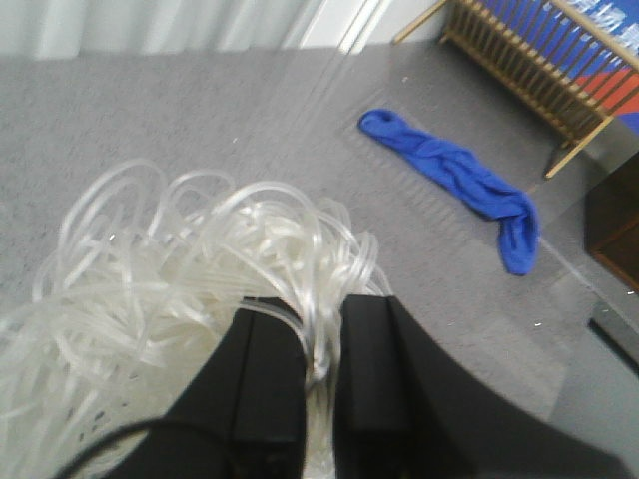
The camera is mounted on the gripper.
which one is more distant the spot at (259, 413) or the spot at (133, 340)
The spot at (133, 340).

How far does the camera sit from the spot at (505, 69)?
1.078 m.

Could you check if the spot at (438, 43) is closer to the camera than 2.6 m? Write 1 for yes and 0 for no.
1

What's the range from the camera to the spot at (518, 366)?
0.615 m.

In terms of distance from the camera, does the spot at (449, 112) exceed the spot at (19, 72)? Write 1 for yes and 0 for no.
1

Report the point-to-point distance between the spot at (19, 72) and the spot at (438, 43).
0.992 m.

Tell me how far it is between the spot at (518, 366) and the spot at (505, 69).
0.707 m.

